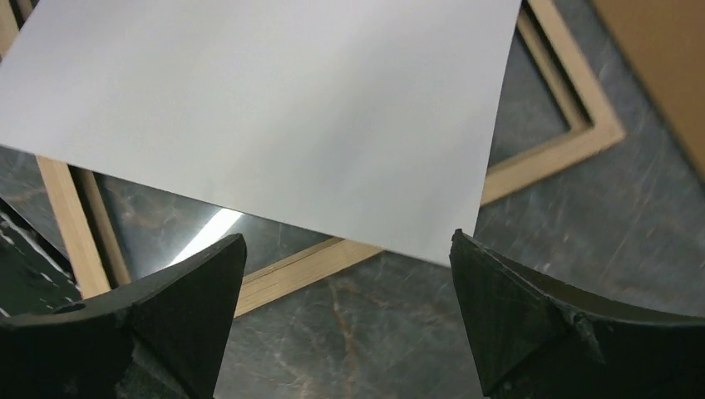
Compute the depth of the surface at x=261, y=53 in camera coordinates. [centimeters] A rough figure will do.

approx. 24 cm

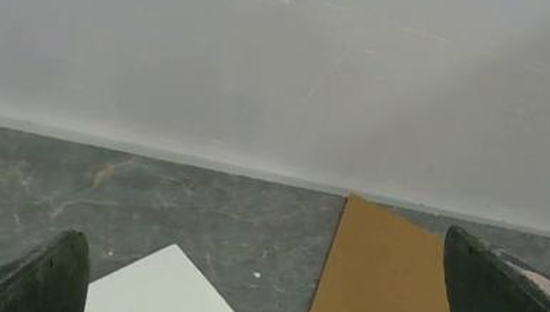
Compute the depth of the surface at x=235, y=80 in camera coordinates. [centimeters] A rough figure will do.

approx. 71 cm

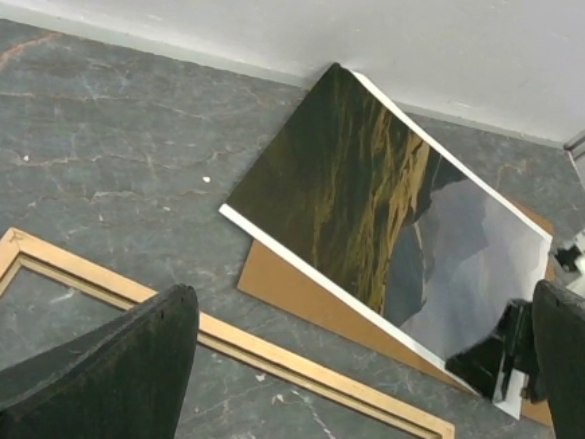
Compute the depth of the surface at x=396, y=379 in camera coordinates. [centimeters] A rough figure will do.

approx. 58 cm

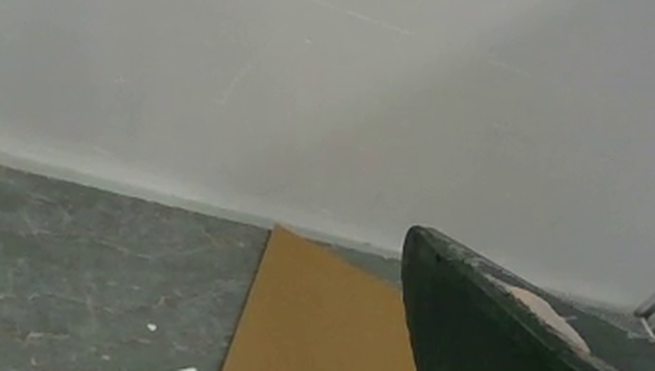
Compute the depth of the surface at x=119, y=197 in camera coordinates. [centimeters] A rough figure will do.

approx. 76 cm

